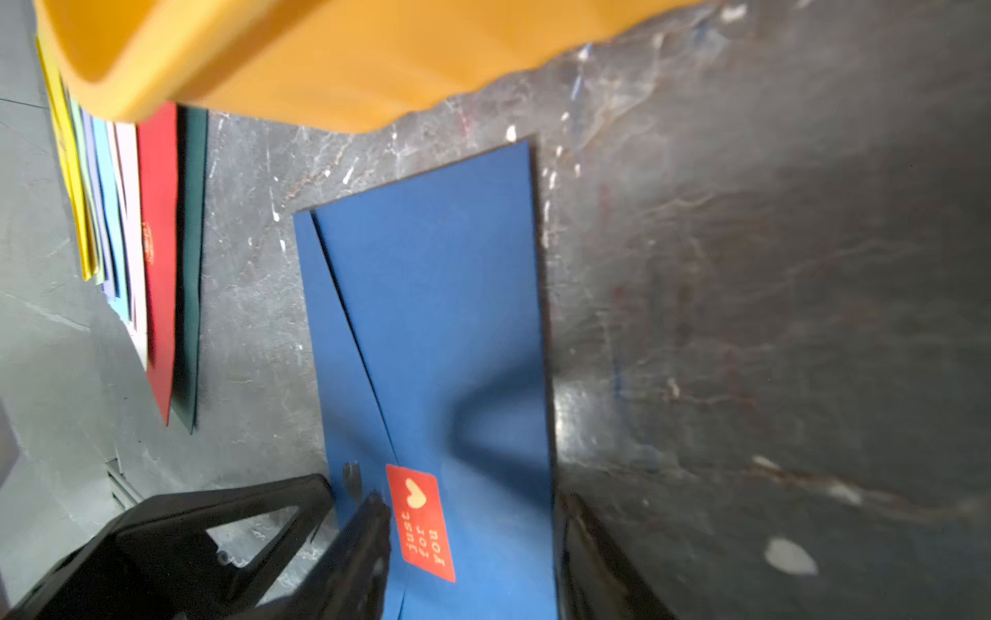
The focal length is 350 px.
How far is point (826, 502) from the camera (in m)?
0.07
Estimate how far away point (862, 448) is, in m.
0.06
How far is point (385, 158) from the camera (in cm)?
11.3
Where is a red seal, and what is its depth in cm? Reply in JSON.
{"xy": [422, 524], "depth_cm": 12.9}
